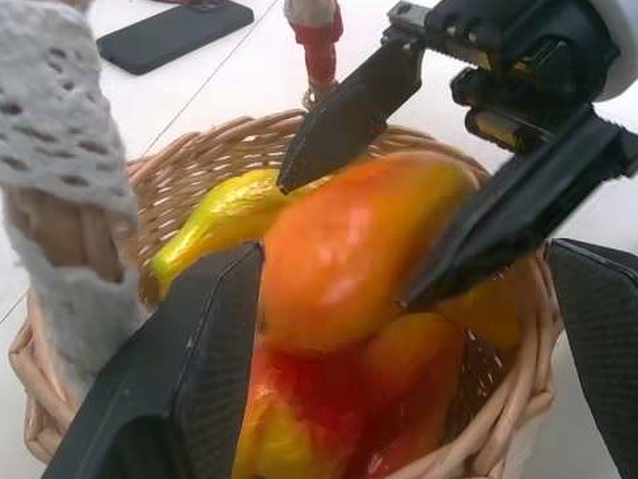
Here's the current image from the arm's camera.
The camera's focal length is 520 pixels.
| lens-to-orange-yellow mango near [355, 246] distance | 0.157 metres |
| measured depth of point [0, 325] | 0.307 metres |
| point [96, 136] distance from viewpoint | 0.069 metres |
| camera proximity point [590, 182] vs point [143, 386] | Point [143, 386] |
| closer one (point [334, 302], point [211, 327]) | Point [211, 327] |
